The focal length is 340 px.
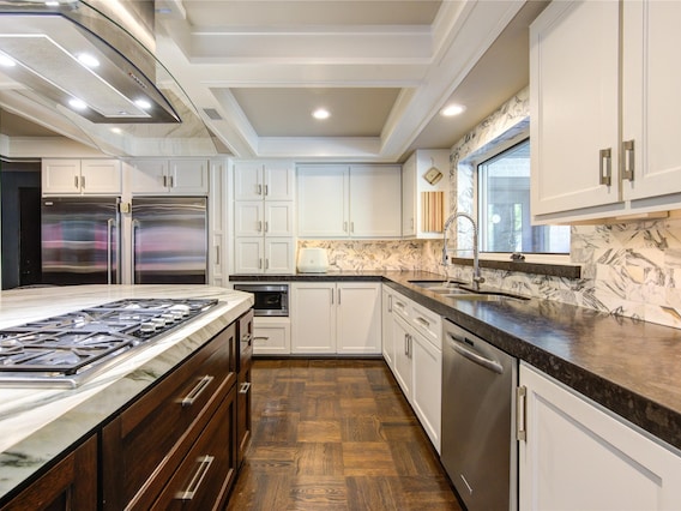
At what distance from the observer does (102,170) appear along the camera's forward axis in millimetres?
3413

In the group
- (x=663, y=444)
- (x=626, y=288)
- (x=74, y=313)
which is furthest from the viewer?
(x=626, y=288)

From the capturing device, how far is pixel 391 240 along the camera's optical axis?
4176 millimetres

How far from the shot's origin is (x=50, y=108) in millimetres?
1244

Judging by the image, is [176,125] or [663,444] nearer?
[663,444]

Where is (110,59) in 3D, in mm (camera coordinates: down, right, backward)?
(-588, -690, -974)

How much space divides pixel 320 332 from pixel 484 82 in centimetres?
270

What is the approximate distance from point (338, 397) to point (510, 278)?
5.16 ft

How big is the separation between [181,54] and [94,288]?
1499 mm

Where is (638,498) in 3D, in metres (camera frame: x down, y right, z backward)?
(0.49, 0.59, -0.70)

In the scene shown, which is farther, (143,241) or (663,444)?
(143,241)

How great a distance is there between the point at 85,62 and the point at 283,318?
294 cm

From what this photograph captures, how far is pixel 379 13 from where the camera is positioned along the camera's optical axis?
181 cm

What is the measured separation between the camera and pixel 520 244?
2.40 meters

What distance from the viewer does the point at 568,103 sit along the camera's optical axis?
1311 millimetres

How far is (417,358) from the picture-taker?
2224mm

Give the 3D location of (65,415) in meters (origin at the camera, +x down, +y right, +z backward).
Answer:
(0.25, -0.44, -0.51)

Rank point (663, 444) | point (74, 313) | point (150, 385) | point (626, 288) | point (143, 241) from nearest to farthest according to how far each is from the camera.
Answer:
point (663, 444), point (150, 385), point (74, 313), point (626, 288), point (143, 241)

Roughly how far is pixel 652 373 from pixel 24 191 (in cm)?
466

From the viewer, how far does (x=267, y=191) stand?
3765 mm

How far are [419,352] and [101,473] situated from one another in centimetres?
186

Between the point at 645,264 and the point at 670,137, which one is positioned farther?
the point at 645,264

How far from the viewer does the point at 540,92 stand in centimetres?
148
